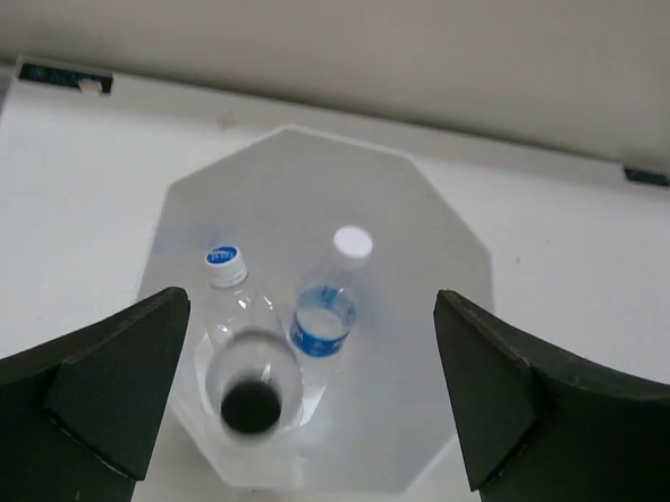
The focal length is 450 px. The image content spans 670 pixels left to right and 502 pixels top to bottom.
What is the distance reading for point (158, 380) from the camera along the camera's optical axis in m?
0.126

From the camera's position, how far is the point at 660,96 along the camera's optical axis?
65.8cm

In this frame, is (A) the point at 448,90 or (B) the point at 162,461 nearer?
(B) the point at 162,461

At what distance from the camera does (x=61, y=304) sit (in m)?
0.465

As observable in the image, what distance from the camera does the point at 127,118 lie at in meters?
0.570

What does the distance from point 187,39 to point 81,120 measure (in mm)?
170

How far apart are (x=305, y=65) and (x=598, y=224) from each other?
0.544 metres

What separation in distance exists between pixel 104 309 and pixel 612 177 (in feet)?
2.767

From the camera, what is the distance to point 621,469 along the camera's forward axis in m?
0.059

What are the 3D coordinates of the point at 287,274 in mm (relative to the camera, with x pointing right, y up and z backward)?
(-40, -20, -374)

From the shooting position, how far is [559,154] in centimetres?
78.6

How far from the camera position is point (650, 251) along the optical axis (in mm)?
760

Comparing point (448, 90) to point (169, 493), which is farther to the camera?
point (448, 90)

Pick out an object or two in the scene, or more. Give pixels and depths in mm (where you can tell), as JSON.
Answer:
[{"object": "bin", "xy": [413, 279], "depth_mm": 341}, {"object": "dark-capped bottle", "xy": [248, 397]}]

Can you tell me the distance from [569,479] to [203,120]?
0.614m

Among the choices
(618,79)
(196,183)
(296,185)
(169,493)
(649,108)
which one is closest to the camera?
(196,183)

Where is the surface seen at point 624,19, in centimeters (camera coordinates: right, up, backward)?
(34.3, 27.5, -52.9)

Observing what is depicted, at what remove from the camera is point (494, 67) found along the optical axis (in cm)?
60.1
